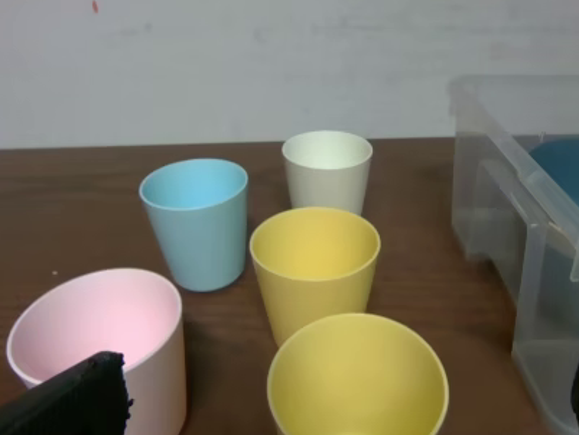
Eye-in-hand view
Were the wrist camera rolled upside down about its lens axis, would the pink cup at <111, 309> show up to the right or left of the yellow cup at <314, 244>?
right
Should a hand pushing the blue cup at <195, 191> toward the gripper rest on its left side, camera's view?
yes
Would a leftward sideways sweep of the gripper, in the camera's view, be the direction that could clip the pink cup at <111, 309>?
yes
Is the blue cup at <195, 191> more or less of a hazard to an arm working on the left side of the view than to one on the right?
more
